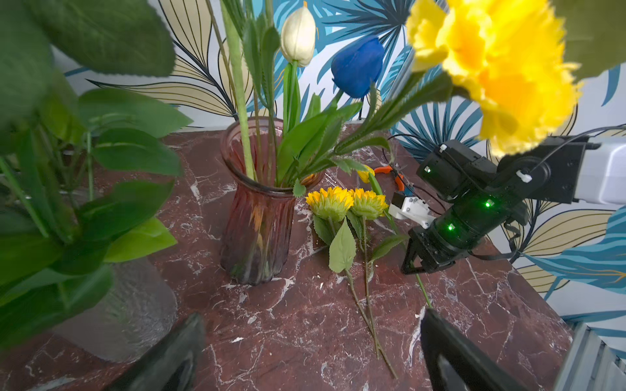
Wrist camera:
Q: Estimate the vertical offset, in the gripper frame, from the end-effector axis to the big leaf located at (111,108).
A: Up: 7.1cm
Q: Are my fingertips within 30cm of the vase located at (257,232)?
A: Yes
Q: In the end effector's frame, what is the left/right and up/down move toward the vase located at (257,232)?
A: Left: 6.1cm, down: 5.9cm
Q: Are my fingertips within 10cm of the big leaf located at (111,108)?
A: No
